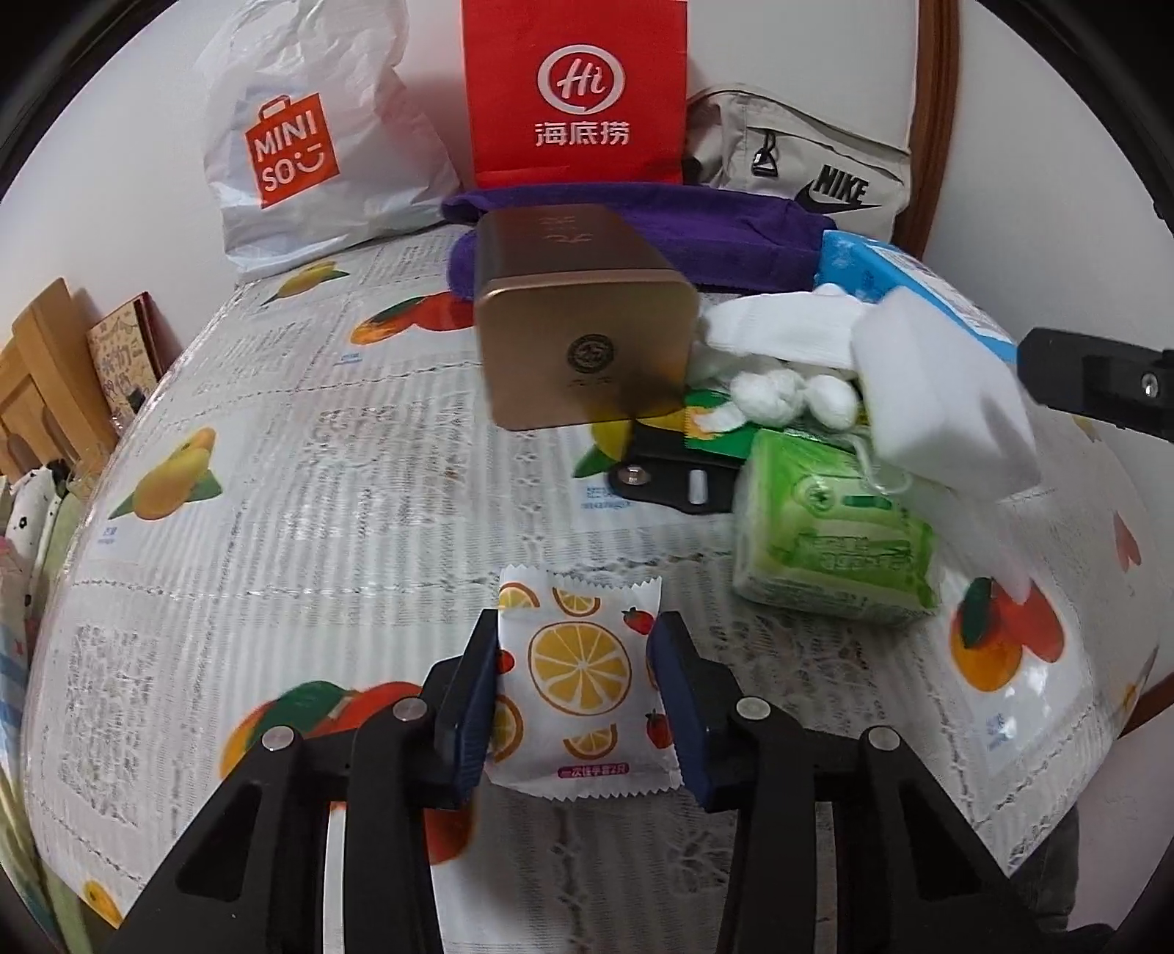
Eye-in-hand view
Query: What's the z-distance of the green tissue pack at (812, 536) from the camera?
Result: Its depth is about 4.7 inches.
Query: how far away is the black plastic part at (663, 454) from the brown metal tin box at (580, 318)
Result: My estimate is 2.3 inches.
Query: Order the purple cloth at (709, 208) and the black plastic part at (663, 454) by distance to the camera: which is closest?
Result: It's the black plastic part.
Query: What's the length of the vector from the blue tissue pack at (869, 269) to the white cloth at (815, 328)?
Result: Around 6.1 inches.
